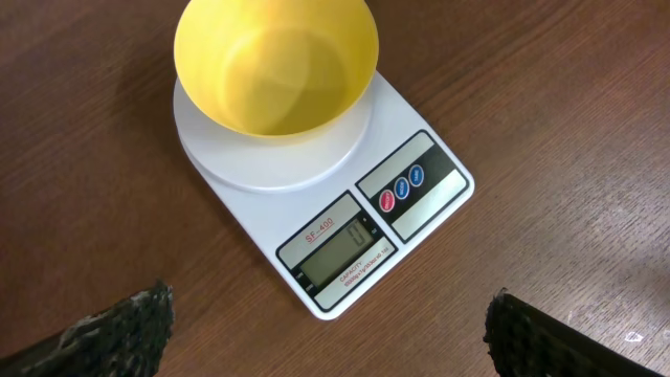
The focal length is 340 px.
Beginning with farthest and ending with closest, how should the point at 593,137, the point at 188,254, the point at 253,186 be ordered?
the point at 593,137 > the point at 188,254 > the point at 253,186

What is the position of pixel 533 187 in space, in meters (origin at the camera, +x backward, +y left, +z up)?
(-0.268, -0.157, 0.001)

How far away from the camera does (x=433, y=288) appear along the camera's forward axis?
0.821 feet

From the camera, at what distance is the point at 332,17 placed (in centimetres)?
22.9

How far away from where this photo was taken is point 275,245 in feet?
0.77

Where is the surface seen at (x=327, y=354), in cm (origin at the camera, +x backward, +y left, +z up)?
(-23.9, 0.6, -11.7)

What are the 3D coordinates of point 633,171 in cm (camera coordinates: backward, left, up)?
(-27.3, -24.2, 1.5)

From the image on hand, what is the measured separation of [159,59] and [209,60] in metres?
0.10

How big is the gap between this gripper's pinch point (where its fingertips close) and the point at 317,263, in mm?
141

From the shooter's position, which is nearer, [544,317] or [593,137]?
[544,317]

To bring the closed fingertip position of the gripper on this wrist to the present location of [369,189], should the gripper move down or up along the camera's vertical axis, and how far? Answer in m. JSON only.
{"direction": "up", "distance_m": 0.034}

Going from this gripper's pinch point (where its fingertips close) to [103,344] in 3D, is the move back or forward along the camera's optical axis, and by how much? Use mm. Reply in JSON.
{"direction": "back", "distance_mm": 28}

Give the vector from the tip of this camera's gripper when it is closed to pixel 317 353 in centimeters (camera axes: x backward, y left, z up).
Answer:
(-14.4, 1.2, -8.2)

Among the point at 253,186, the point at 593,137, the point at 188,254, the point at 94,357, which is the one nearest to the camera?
the point at 94,357

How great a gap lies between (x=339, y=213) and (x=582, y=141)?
21.1cm

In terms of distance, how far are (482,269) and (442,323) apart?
50mm

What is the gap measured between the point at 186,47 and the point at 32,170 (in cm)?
17.8

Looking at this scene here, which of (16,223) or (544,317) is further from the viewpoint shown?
(16,223)

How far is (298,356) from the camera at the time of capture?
239 millimetres

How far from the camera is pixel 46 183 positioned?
26.4 centimetres

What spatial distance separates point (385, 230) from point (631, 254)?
0.19 m

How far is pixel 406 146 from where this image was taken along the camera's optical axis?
0.25 meters

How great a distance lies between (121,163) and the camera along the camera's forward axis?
269mm

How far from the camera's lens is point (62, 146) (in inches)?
10.68

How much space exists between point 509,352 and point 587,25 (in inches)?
13.29

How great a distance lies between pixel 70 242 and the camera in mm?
255
